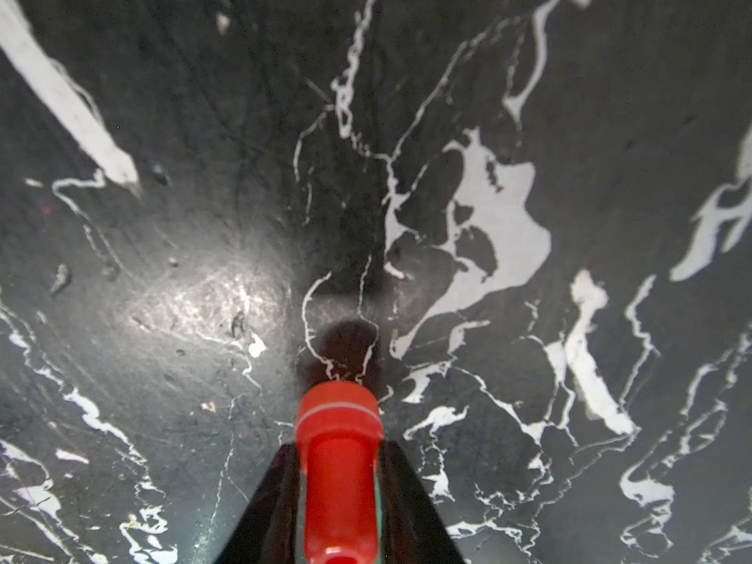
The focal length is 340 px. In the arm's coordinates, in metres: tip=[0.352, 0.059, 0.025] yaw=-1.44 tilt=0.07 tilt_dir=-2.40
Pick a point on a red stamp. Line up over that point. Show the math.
Red stamp: at (339, 417)
Where the gripper would land: (344, 459)
Error right in the picture ≈ -0.001 m
Error up in the picture ≈ 0.014 m
Picture right, in the arm's axes = (cos(yaw), sin(yaw)) = (cos(-1.44), sin(-1.44)) = (0.130, -0.991)
Picture up, in the arm's axes = (-sin(yaw), cos(yaw)) = (0.991, 0.130)
Move = error right × picture right + error up × picture up = -0.001 × (0.130, -0.991) + 0.014 × (0.991, 0.130) = (0.014, 0.003) m
New position = tip + move = (0.352, 0.059) + (0.014, 0.003) = (0.366, 0.062) m
Distance to move = √(0.014² + 0.003²) = 0.014 m
Lined up before moving (within 0.02 m)? 0.014 < 0.02, so yes
